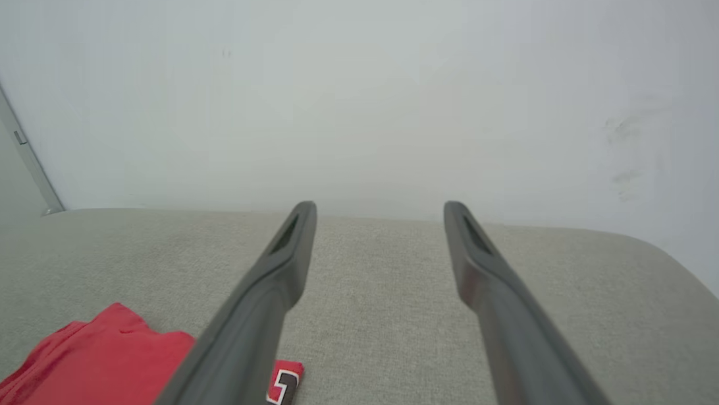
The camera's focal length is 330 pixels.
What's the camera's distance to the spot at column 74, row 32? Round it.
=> That's 69cm.
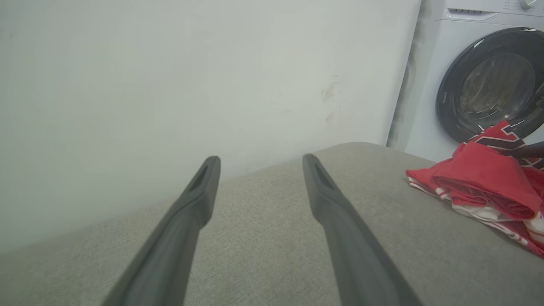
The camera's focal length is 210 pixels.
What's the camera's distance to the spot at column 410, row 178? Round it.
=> That's 37cm.
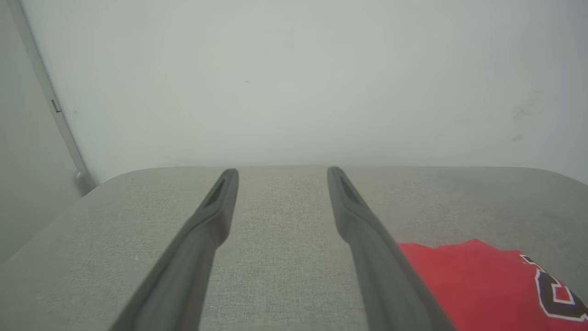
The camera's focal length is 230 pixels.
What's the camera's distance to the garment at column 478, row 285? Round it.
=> That's 20cm.
